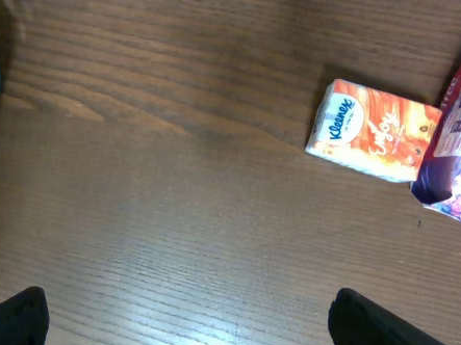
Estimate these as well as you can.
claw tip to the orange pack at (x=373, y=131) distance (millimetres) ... 199
